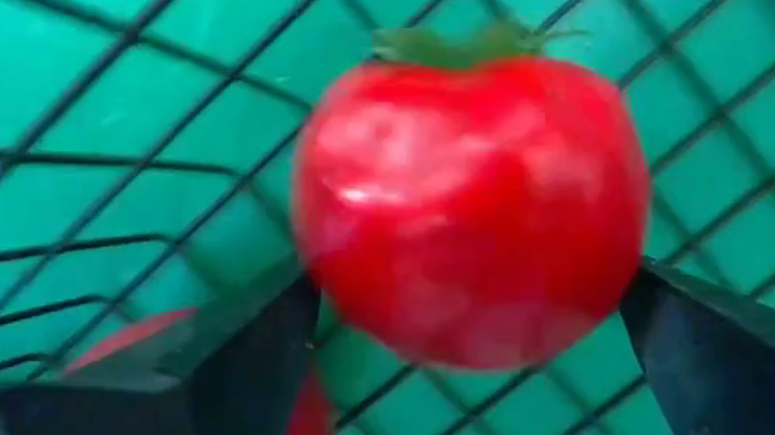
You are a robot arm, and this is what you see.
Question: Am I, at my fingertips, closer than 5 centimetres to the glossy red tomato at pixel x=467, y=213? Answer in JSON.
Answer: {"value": true}

